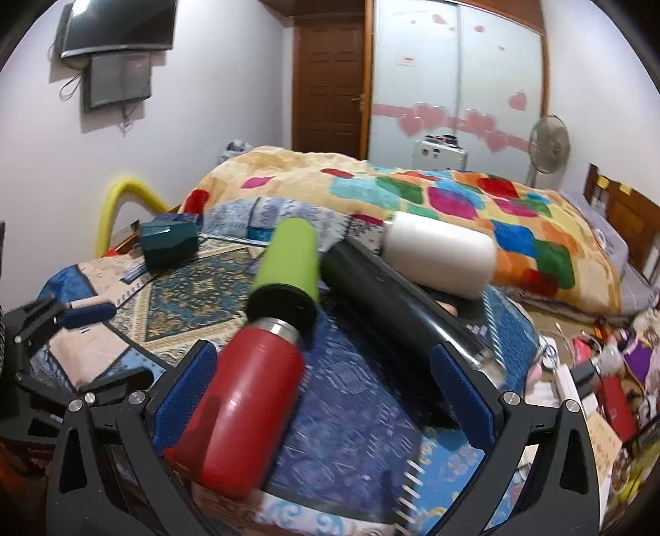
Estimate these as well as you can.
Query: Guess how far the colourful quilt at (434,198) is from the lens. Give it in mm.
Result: 674 mm
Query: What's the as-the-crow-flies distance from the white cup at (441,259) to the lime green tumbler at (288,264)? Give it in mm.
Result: 163 mm
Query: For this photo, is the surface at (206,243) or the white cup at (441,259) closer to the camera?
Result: the white cup at (441,259)
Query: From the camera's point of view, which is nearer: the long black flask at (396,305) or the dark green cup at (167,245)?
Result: the long black flask
